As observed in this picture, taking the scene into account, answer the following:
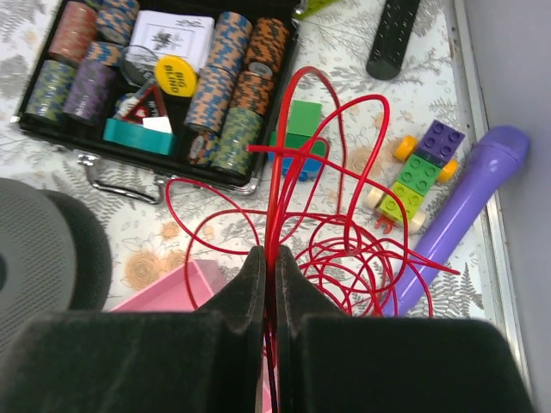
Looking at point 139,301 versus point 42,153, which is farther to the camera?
point 42,153

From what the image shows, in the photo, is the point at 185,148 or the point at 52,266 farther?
the point at 185,148

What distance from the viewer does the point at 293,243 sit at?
37.7cm

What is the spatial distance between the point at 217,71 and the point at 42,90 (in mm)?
203

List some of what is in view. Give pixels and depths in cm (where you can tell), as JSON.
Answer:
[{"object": "purple cylinder", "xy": [465, 207], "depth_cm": 33.7}, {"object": "black remote", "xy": [392, 39], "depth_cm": 36.6}, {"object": "cables", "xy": [274, 194]}]

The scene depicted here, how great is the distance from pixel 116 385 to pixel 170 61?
0.40m

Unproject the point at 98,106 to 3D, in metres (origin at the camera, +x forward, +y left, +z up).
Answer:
(0.385, 0.204, 0.120)

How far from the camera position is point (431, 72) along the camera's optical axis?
39.0cm

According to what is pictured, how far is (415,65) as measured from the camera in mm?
393

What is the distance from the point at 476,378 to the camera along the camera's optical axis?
0.03 metres

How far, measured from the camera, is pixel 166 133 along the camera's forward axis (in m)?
0.37

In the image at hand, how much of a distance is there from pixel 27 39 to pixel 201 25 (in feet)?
0.82

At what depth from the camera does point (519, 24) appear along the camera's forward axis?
1.116 feet

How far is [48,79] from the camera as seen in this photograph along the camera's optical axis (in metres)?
0.38

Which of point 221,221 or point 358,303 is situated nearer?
point 358,303

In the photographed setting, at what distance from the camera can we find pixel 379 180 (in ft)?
1.24

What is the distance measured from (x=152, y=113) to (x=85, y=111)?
7.2 cm

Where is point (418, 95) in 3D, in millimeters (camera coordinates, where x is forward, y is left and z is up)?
(388, -165, 132)
